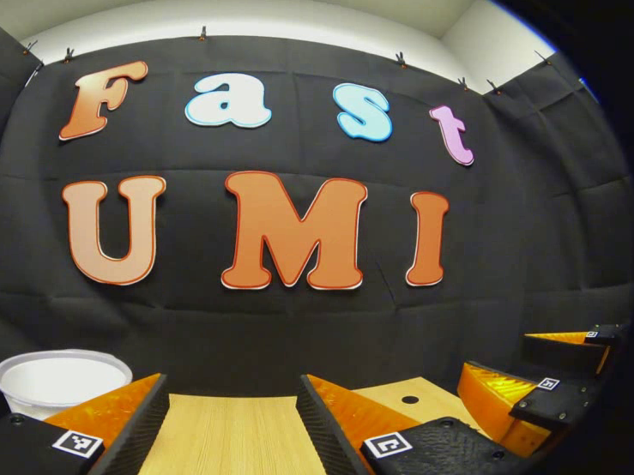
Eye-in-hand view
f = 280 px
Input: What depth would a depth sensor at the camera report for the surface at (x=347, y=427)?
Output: 77 mm
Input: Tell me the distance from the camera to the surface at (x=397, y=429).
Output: 74 mm
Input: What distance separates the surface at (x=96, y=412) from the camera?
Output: 55 mm
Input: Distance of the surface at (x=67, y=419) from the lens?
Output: 43 mm
